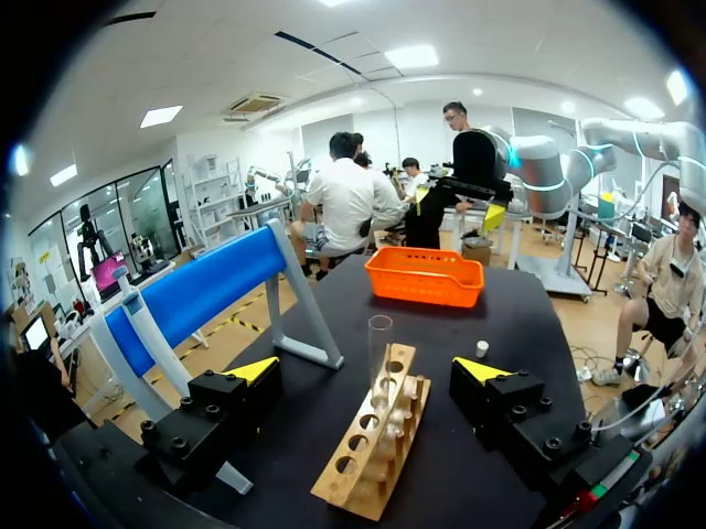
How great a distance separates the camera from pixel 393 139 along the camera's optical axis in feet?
15.374

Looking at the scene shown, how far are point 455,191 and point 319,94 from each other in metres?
4.375

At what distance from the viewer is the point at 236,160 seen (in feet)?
12.887

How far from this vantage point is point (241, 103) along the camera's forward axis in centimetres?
263.7

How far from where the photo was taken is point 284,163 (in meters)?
5.443

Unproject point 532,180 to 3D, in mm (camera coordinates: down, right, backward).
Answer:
(-190, 336, -351)

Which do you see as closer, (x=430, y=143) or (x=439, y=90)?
(x=439, y=90)

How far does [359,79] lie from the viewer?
9.156ft

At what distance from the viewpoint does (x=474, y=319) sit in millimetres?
486

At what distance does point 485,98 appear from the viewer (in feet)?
10.268

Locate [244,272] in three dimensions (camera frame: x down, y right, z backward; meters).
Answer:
(-0.003, -0.153, -0.273)

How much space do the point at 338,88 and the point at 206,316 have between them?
4.367 metres

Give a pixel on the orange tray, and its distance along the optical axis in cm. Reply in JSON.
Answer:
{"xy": [427, 277], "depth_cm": 52.0}

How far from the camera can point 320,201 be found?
5.071 ft

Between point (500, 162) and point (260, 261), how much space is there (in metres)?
0.422

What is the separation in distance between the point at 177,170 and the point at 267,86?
2398 millimetres

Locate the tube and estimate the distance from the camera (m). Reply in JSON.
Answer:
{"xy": [381, 345], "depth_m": 0.198}

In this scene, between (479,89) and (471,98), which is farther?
(471,98)

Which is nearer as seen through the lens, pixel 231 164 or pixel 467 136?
pixel 467 136
